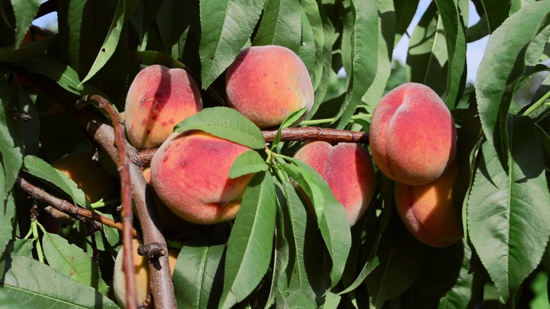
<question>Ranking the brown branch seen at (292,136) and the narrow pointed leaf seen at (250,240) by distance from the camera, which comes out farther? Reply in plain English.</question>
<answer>Between the brown branch seen at (292,136) and the narrow pointed leaf seen at (250,240), the object deeper in the scene is the brown branch.</answer>
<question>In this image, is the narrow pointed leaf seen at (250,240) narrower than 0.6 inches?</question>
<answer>No.</answer>
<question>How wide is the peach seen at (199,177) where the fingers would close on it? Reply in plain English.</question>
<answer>Width-wise, the peach seen at (199,177) comes in at 2.8 inches.</answer>
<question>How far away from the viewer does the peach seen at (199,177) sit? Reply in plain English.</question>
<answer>The camera sees the peach seen at (199,177) at a depth of 20.8 inches.</answer>
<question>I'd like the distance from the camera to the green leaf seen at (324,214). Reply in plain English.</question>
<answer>The image puts the green leaf seen at (324,214) at a depth of 21.4 inches.</answer>
